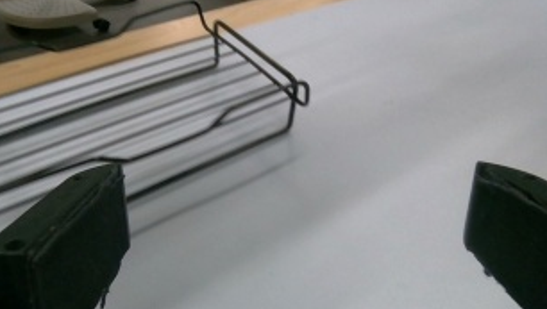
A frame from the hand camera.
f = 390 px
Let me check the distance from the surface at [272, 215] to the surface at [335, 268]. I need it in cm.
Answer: 4.8
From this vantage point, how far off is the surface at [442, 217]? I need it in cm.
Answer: 24.0
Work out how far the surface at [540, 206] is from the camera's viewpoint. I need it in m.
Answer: 0.073
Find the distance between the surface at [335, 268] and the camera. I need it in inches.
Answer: 8.3
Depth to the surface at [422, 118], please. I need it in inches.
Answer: 12.3
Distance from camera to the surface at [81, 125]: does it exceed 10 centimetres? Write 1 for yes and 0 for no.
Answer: 1
